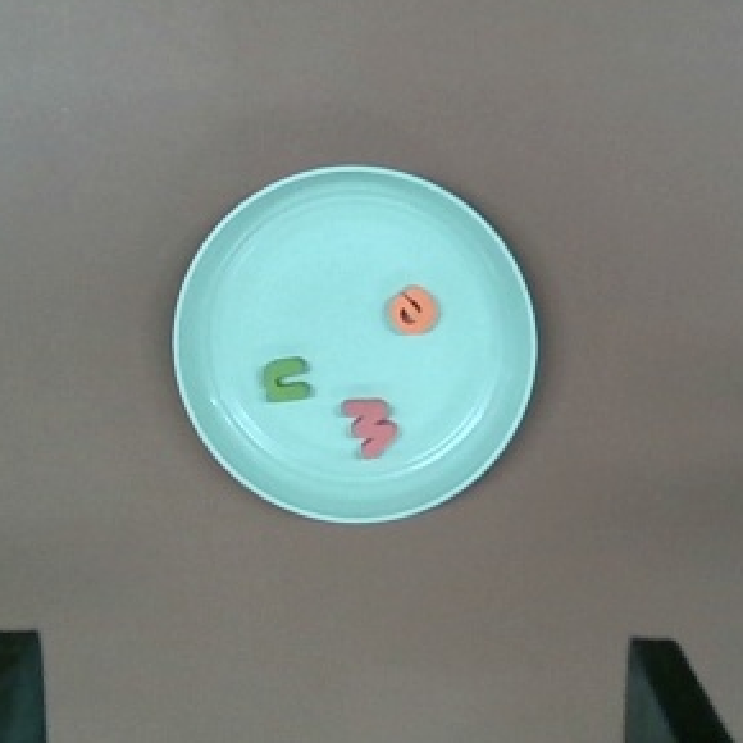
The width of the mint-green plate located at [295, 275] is 20 cm.
